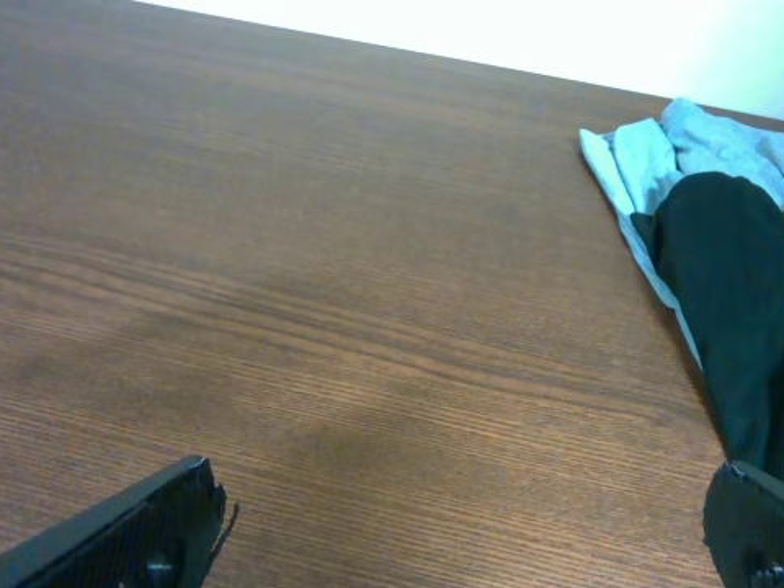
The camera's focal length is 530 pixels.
From fingertips to the light garment at <654, 152>, what's the distance?
A: 0.880 metres
B: 0.407 metres
C: 0.087 metres
D: 0.188 metres
Answer: B: 0.407 metres
